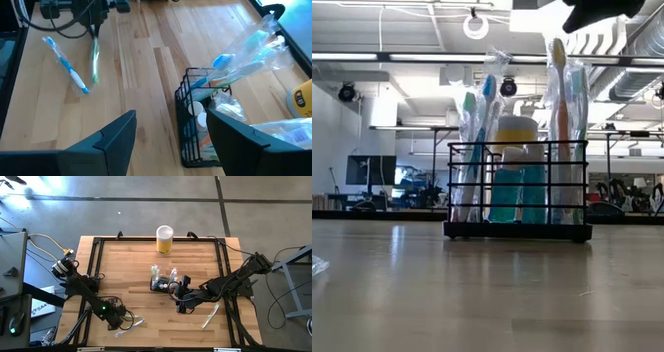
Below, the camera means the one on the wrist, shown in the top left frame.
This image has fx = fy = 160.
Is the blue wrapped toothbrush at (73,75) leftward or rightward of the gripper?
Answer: The lateral correction needed for the blue wrapped toothbrush at (73,75) is to the left.
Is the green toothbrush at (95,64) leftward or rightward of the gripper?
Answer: The lateral correction needed for the green toothbrush at (95,64) is to the left.
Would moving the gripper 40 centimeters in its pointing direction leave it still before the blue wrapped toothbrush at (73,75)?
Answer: No
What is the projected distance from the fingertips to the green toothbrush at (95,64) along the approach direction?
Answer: Moving straight along its axis, the tool tip reaches the level of the green toothbrush at (95,64) after 0.275 meters.
